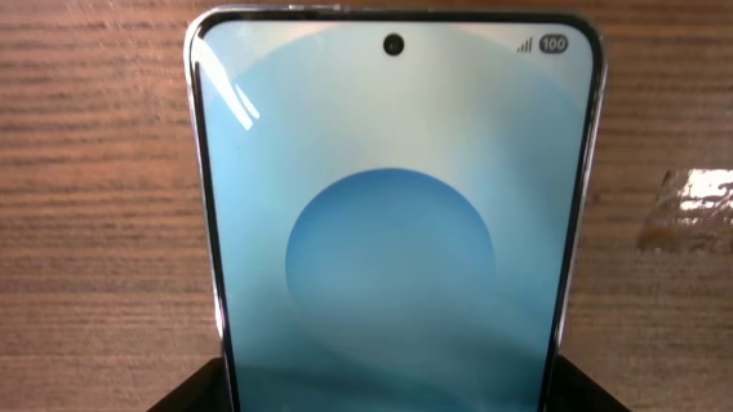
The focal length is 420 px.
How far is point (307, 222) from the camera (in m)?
0.075
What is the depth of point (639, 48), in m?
0.077
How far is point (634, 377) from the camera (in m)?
0.100
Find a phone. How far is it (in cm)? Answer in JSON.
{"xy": [394, 123], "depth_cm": 7.1}
